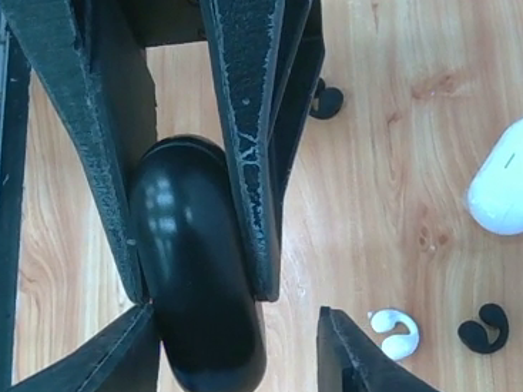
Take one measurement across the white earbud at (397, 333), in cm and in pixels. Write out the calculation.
Real size ≈ 2.7 cm
Endpoints: (387, 309), (407, 355)
Size in pixels = √((407 - 387)² + (355 - 309)²) = 50 px
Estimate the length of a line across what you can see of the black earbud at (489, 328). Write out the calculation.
Real size ≈ 2.6 cm
Endpoints: (469, 347), (505, 315)
Size in pixels = √((505 - 469)² + (347 - 315)²) = 48 px
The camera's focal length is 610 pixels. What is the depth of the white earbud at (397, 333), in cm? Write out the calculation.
Depth = focal length · real size / size in pixels = 610 · 2.7 / 50 = 32.9 cm
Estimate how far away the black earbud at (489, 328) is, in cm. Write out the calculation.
Depth = focal length · real size / size in pixels = 610 · 2.6 / 48 = 33.0 cm
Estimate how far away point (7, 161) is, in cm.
44.5
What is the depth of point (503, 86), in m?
0.35
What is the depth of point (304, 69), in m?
0.17
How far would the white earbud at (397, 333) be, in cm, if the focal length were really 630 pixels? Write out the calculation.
Depth = focal length · real size / size in pixels = 630 · 2.7 / 50 = 34.0 cm
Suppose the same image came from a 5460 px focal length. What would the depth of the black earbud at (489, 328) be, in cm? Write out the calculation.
Depth = focal length · real size / size in pixels = 5460 · 2.6 / 48 = 295.8 cm
